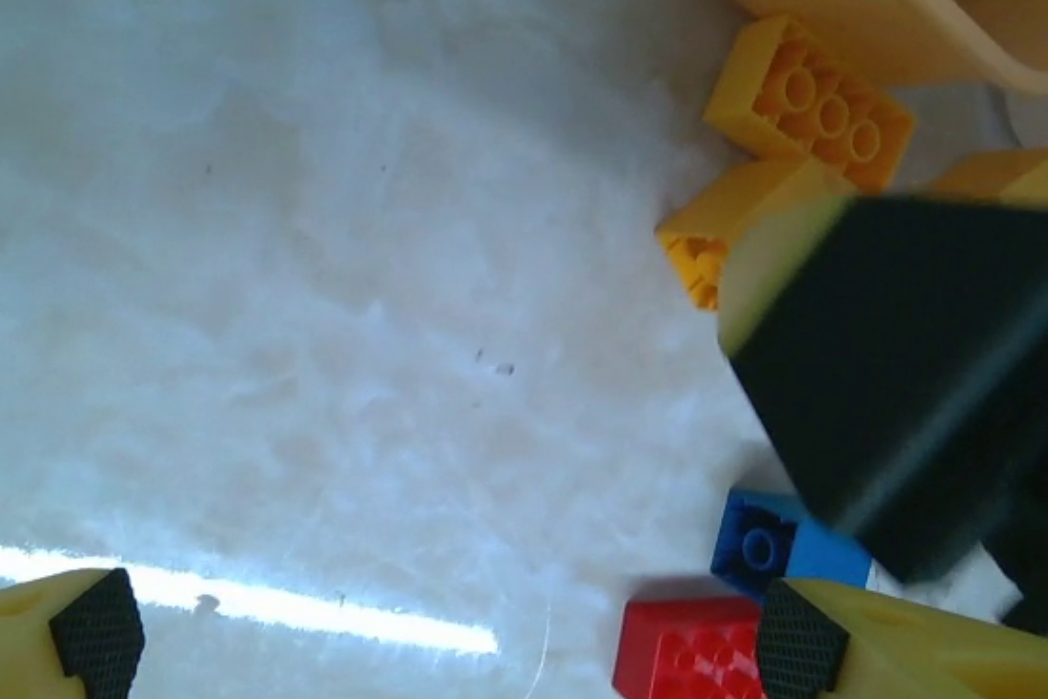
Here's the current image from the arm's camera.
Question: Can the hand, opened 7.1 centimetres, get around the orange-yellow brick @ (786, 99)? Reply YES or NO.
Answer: YES

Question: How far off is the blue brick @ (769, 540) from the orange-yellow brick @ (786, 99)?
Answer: 14.1 centimetres

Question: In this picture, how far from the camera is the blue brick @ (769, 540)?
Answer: 24.8 centimetres

